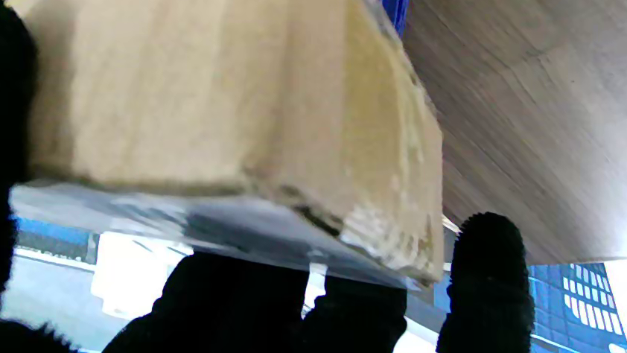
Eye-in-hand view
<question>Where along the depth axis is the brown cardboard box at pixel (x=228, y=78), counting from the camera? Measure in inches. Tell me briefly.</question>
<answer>The brown cardboard box at pixel (x=228, y=78) appears at a camera distance of 2.0in.</answer>
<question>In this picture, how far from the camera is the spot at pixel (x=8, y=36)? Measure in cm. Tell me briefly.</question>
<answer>The spot at pixel (x=8, y=36) sits 6.0cm from the camera.</answer>
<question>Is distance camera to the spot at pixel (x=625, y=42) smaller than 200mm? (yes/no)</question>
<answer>no</answer>
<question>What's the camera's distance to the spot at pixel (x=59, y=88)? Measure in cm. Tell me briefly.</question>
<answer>The spot at pixel (x=59, y=88) lies at roughly 6.1cm from the camera.</answer>
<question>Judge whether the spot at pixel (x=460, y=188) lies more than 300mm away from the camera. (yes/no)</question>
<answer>yes</answer>
